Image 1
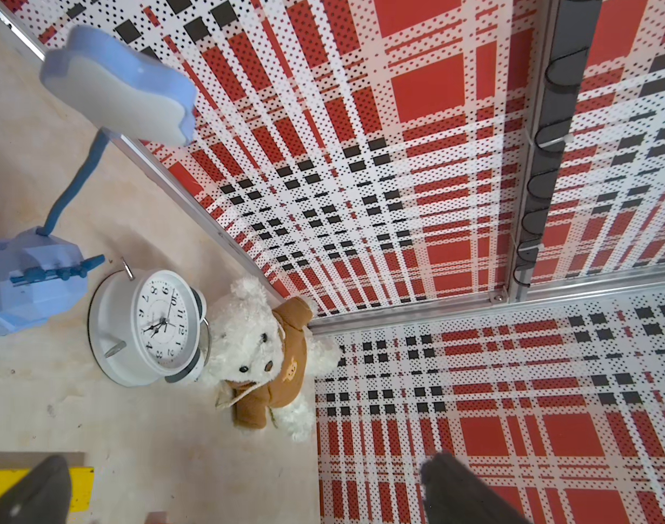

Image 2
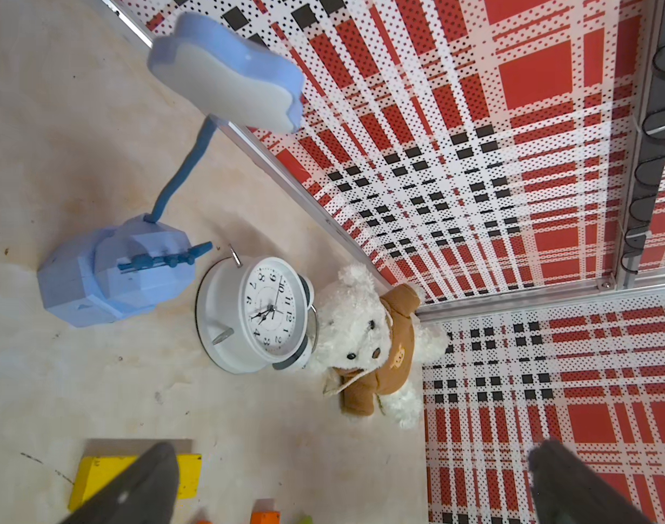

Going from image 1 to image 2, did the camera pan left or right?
Left.

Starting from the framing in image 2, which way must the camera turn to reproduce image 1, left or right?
Right.

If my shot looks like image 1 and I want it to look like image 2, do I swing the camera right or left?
Left.

